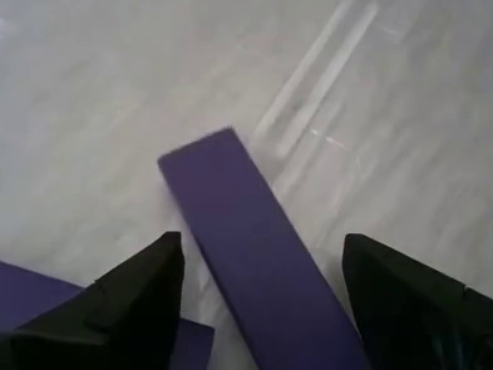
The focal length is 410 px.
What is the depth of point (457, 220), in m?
0.118
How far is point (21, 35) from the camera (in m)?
0.154
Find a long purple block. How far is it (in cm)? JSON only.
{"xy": [299, 330], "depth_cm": 9.5}
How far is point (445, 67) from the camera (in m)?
0.139
